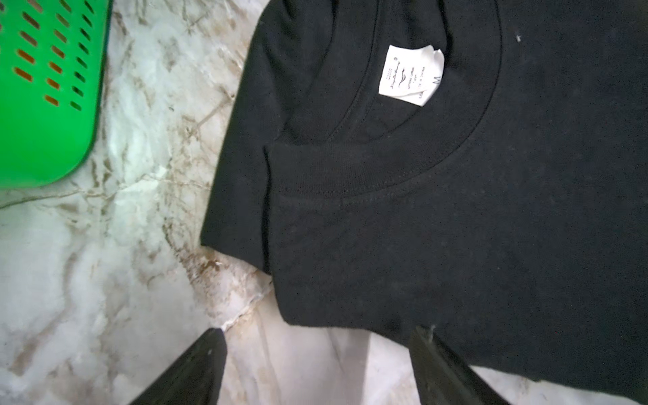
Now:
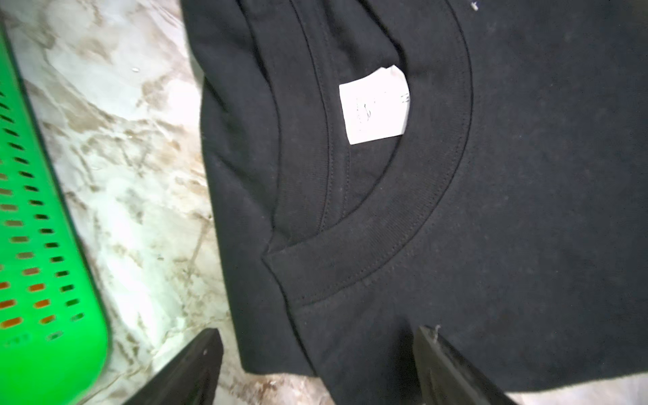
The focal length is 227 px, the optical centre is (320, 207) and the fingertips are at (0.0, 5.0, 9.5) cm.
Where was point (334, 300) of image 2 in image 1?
[311, 203]
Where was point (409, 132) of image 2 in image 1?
[428, 105]
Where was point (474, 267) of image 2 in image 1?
[435, 235]
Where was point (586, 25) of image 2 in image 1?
[594, 88]
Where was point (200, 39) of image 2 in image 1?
out of view
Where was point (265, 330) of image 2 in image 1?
[236, 210]
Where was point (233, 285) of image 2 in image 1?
[226, 160]
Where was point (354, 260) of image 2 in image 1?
[343, 179]
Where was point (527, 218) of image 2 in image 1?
[493, 215]
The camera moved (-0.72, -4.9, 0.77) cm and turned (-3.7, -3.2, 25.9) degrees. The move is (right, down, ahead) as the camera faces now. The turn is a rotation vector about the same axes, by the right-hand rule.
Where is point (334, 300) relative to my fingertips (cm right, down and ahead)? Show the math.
In image 1: (311, 203)
Lens distortion: small
With the camera's turn undone = (311, 203) rotated by (3.7, 3.2, -25.9) degrees = (319, 190)
Parallax in y = 190 - 300 = -110 px
Pixels from centre = 190 - 207 = -17 px
Depth = (focal length × move down - pixels from centre × move ahead) / parallax = (227 × (-4.9) - (-17) × 0.77) / (-110) = (-1112.3 - (-13.09)) / (-110) = -1099.21 / (-110) = 10.0 cm
Right of the camera ≈ 0.6 cm
Down from the camera ≈ 3.8 cm
Offset = (right, down, depth) - fingertips = (0.6, 3.8, 10.0) - (0.0, 5.0, 9.5) = (0.6, -1.2, 0.5) cm
Between the fingers? maybe
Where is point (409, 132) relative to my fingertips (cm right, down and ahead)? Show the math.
In image 1: (428, 105)
Lens distortion: small
With the camera's turn undone = (428, 105) rotated by (3.7, 3.2, -25.9) degrees = (385, 42)
Parallax in y = 42 - 132 = -90 px
Pixels from centre = 42 - 207 = -165 px
Depth = (focal length × move down - pixels from centre × move ahead) / parallax = (227 × (-4.9) - (-165) × 0.77) / (-90) = (-1112.3 - (-127.05)) / (-90) = -985.25 / (-90) = 10.9 cm
Right of the camera ≈ 4.2 cm
Down from the camera ≈ -3.4 cm
Offset = (right, down, depth) - fingertips = (4.2, -3.4, 10.9) - (0.0, 5.0, 9.5) = (4.2, -8.4, 1.4) cm
Between the fingers? no
